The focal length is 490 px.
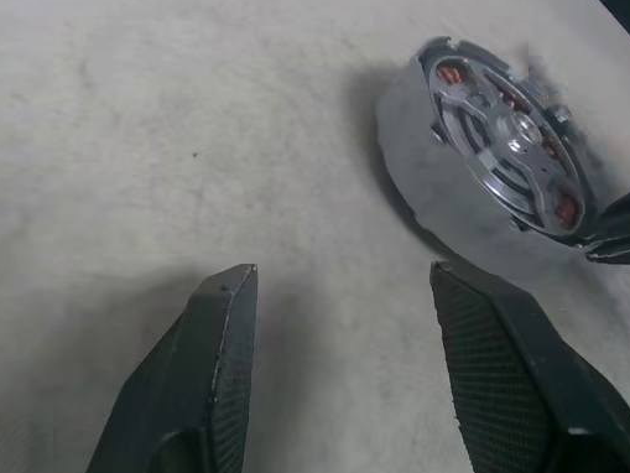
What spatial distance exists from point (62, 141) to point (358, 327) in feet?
0.278

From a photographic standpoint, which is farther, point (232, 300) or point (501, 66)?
point (501, 66)

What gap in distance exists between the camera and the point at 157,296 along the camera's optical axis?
102mm

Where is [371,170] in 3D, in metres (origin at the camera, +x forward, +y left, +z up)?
(0.168, -0.019, 0.023)

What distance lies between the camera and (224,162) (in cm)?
13.1

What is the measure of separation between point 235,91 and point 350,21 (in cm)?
9.4

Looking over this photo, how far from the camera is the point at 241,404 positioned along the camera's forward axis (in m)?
0.086

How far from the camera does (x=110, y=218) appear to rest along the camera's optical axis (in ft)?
0.345

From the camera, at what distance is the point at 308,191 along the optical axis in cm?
14.4

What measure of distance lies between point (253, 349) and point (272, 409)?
0.013 m

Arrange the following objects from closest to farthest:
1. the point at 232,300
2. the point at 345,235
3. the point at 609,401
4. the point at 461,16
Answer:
the point at 609,401 < the point at 232,300 < the point at 345,235 < the point at 461,16

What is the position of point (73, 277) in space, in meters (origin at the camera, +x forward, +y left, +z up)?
(0.094, 0.048, -0.008)

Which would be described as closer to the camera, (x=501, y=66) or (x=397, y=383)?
(x=397, y=383)

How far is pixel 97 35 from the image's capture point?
0.129 m

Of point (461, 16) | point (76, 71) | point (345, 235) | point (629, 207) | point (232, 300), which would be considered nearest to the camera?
point (232, 300)

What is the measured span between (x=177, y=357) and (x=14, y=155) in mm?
64

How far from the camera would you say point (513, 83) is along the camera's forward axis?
0.206 m

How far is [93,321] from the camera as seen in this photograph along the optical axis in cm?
9.2

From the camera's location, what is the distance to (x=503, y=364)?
0.071 m

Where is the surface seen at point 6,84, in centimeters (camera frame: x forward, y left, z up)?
(10.7, 7.1, 3.5)

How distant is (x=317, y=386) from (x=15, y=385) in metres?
0.061

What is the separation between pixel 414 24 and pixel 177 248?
0.202 meters

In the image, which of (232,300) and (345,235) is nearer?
(232,300)
